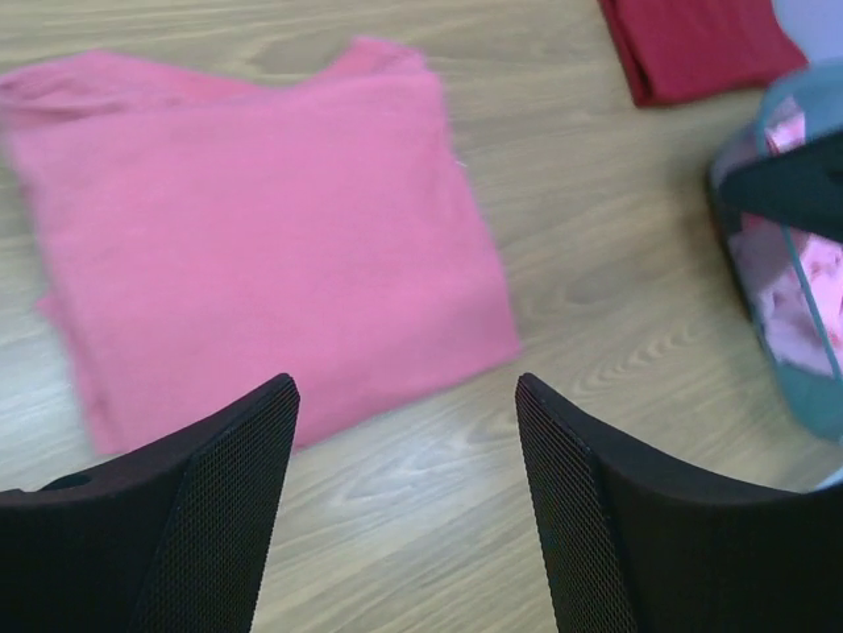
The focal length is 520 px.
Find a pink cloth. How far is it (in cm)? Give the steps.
Pixel: (241, 234)
Edge pixels: (51, 284), (465, 182)
Span in the image = sqrt((465 - 51)^2 + (284 - 182)^2) = 426 px
Actual span: about 26.5 cm
Distance from the camera = focal length * actual span / span in the image = 520 * 26.5 / 426 = 32.3 cm
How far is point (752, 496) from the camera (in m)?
0.061
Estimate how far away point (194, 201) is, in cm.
30.4
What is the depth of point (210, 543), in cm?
9.0
